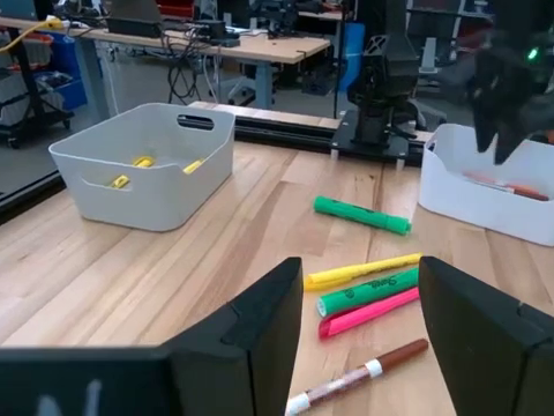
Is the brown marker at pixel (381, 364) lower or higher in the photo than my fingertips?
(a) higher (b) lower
b
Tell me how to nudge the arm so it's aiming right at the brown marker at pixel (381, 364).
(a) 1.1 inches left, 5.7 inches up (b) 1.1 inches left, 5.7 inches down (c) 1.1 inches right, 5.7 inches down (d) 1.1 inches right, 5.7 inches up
c
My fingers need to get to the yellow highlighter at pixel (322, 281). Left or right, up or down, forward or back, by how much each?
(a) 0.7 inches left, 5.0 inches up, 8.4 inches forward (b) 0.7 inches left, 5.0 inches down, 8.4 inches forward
b
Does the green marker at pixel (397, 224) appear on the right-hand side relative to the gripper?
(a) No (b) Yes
b
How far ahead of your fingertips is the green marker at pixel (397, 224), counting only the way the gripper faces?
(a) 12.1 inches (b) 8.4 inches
a
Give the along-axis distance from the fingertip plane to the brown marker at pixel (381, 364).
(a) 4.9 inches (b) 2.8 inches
a
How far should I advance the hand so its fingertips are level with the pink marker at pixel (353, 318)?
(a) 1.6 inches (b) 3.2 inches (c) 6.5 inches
c
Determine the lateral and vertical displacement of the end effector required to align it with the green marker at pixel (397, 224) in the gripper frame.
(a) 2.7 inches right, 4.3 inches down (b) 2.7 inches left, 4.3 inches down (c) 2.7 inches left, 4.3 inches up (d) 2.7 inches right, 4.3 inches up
a
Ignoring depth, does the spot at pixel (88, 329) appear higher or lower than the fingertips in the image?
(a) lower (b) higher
a
